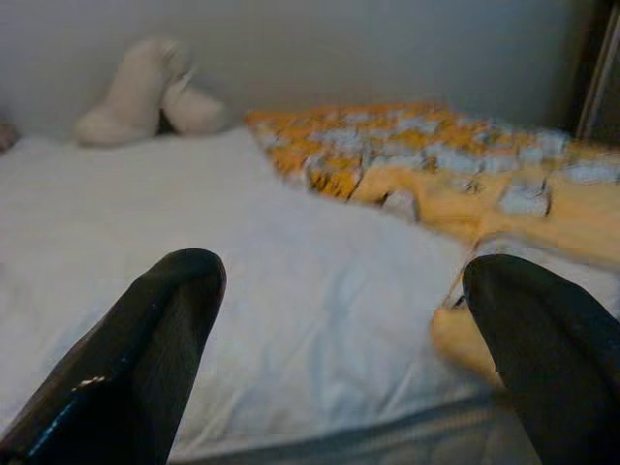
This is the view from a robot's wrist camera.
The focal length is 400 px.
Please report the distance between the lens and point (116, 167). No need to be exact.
97 centimeters
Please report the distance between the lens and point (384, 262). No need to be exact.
54 centimeters
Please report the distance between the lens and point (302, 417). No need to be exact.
38 centimeters
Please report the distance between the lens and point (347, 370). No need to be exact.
41 centimeters
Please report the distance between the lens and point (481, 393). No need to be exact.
42 centimeters
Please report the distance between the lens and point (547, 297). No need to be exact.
7 centimeters
